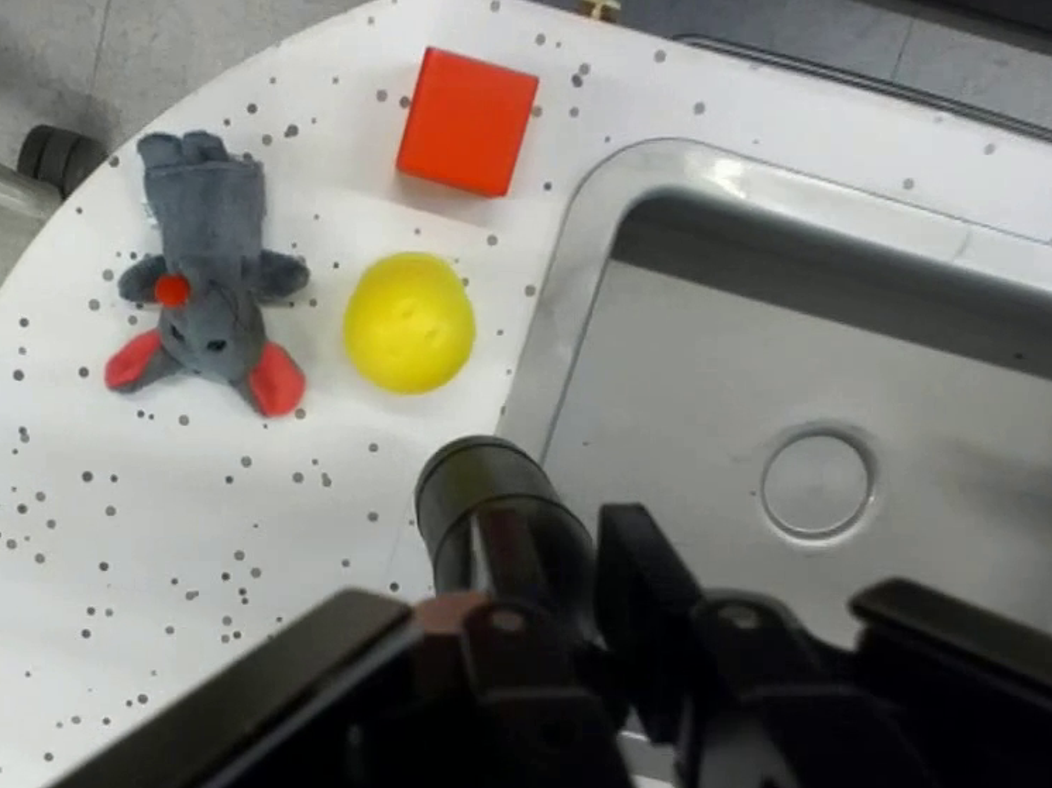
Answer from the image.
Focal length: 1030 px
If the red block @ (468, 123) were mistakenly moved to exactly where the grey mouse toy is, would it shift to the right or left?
Left

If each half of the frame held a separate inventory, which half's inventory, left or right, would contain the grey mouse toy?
Left

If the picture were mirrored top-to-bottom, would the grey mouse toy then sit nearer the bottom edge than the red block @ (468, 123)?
No

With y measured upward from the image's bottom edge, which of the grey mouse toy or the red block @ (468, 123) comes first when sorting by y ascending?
The grey mouse toy

